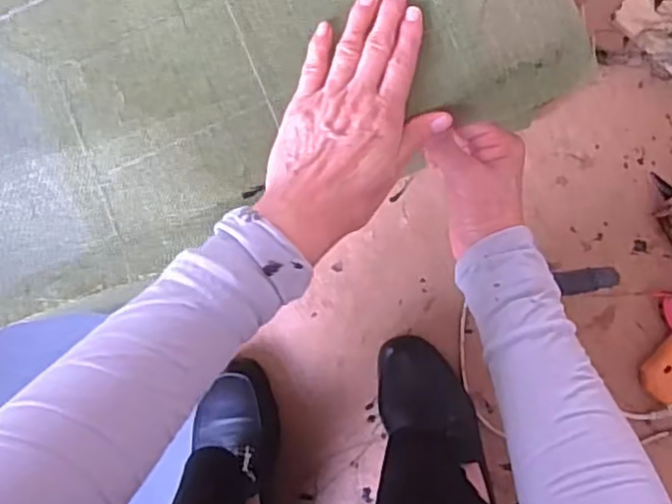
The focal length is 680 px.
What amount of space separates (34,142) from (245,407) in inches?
13.88

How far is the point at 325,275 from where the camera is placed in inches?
27.89

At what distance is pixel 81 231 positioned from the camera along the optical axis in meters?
0.46

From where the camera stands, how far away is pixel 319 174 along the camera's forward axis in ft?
1.34

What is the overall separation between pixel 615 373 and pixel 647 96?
0.917 feet

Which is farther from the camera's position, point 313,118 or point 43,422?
point 313,118

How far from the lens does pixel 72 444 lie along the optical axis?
1.030ft

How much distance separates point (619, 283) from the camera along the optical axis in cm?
66.8

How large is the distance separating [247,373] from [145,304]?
0.35m

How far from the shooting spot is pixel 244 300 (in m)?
0.37

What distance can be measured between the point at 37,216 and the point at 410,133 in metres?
0.25

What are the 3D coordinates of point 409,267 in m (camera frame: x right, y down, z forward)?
(0.078, 0.014, 0.697)

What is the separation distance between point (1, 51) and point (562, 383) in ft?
1.39

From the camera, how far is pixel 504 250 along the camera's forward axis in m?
0.44

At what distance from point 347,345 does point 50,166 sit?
1.159 feet

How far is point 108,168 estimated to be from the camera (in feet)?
1.50

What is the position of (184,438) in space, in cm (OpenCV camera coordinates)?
(-15.0, 18.7, 71.1)

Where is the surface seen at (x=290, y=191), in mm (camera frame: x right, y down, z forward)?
(-26, -37, 408)

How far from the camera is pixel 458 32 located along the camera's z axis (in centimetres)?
43.5
